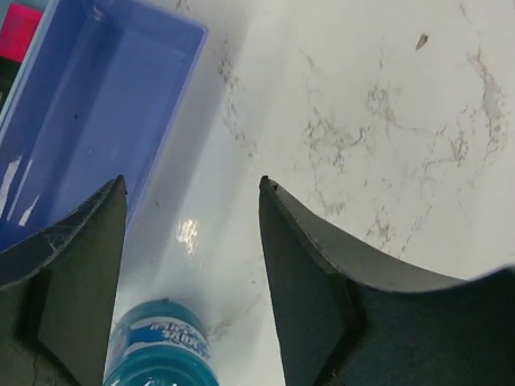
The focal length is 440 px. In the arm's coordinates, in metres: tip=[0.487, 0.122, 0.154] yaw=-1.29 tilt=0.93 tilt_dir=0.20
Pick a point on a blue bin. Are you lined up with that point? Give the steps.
Blue bin: pixel (111, 61)
Going straight down, the gripper lands at: (172, 174)
Gap right in the picture ≈ -0.039 m
Gap up in the picture ≈ 0.072 m
Picture right, in the arm's axes = (cos(yaw), sin(yaw)) = (cos(-1.29), sin(-1.29)) = (0.277, -0.961)
Picture up, in the arm's axes = (-sin(yaw), cos(yaw)) = (0.961, 0.277)
Move = gap right × picture right + gap up × picture up = -0.039 × (0.277, -0.961) + 0.072 × (0.961, 0.277) = (0.058, 0.057) m
Target = tip + move = (0.487, 0.122) + (0.058, 0.057) = (0.545, 0.179) m
Length of the move = √(0.058² + 0.057²) = 0.081 m
Lined up (within 0.02 m)? 0.081 ≥ 0.02, so no
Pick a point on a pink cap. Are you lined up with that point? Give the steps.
Pink cap: pixel (20, 24)
Going straight down, the gripper lands at: (172, 174)
Gap right in the picture ≈ -0.090 m
Gap up in the picture ≈ 0.089 m
Picture right, in the arm's axes = (cos(yaw), sin(yaw)) = (cos(-1.29), sin(-1.29)) = (0.277, -0.961)
Picture up, in the arm's axes = (-sin(yaw), cos(yaw)) = (0.961, 0.277)
Move = gap right × picture right + gap up × picture up = -0.090 × (0.277, -0.961) + 0.089 × (0.961, 0.277) = (0.061, 0.111) m
Target = tip + move = (0.487, 0.122) + (0.061, 0.111) = (0.548, 0.233) m
Length of the move = √(0.061² + 0.111²) = 0.127 m
Lined up (within 0.02 m)? 0.127 ≥ 0.02, so no
